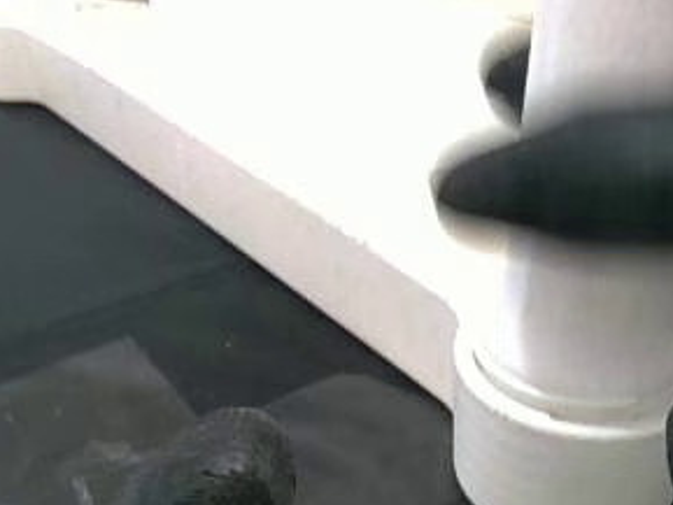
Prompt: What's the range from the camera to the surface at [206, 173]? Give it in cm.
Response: ~32 cm

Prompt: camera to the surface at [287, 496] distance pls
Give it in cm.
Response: ~10 cm

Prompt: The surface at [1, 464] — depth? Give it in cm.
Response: ~24 cm

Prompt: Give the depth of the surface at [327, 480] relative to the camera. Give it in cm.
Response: ~23 cm

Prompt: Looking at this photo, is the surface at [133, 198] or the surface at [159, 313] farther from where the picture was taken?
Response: the surface at [133, 198]

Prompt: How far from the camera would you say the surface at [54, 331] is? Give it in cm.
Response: ~29 cm

